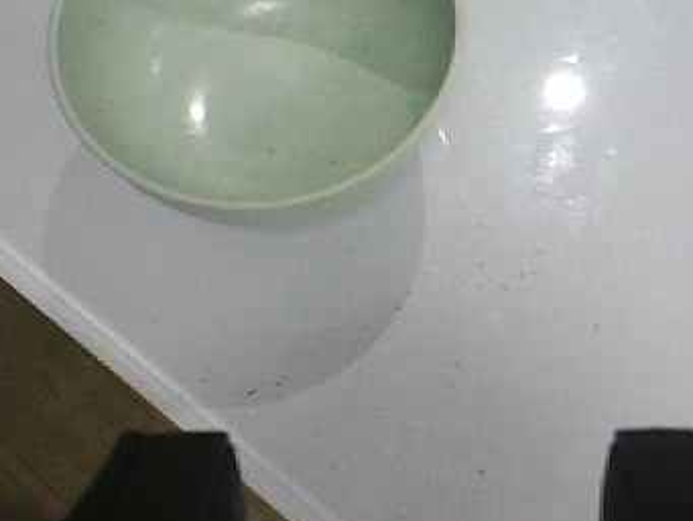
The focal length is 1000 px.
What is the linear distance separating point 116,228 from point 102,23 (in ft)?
0.239

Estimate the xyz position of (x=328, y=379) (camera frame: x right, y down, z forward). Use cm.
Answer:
(-0.6, 4.1, 34.3)

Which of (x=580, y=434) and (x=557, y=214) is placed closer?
(x=580, y=434)

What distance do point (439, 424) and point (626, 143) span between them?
0.423ft

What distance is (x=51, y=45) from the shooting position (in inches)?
12.65

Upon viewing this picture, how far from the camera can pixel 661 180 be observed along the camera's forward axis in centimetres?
36.5

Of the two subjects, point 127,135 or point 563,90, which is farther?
point 563,90

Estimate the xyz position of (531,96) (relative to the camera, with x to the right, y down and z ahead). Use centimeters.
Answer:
(7.1, -6.3, 38.2)

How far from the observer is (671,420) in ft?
1.088

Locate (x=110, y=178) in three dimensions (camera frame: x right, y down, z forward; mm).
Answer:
(-88, -31, 378)

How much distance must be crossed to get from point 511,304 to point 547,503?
0.069 meters

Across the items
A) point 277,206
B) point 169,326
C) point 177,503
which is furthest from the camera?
point 169,326

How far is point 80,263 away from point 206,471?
278mm

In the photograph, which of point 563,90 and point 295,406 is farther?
point 563,90

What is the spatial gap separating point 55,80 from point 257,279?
0.096 m

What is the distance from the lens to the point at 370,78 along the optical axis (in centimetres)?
37.9

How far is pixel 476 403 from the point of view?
0.337 meters

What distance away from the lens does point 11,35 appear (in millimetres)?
404

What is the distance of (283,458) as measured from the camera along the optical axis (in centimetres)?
33.4

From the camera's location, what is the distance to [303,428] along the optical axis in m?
0.338

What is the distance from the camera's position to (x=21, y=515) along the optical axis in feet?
3.395

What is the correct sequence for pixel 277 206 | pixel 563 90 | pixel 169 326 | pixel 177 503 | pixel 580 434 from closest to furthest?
pixel 177 503 < pixel 277 206 < pixel 580 434 < pixel 169 326 < pixel 563 90

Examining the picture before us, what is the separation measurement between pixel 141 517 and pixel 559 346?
26.6 cm
